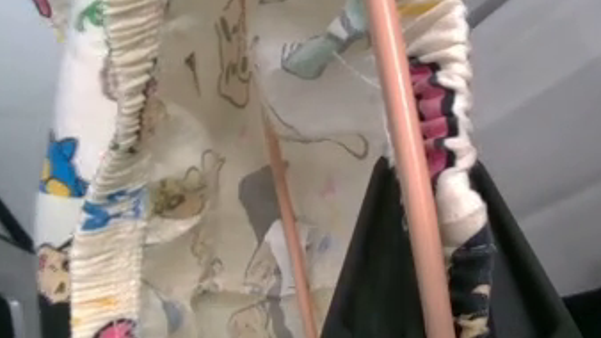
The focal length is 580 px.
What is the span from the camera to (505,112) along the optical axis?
3.032ft

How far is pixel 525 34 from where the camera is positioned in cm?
91.4

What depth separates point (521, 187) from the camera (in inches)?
35.27

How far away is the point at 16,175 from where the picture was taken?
1097 millimetres

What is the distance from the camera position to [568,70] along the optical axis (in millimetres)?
838

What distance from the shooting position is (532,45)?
0.897 metres

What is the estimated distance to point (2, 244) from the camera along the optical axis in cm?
82.9

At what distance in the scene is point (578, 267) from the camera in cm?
82.2

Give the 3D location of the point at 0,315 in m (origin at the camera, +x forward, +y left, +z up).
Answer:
(0.775, 0.375, -0.186)

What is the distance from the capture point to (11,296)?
0.791 metres
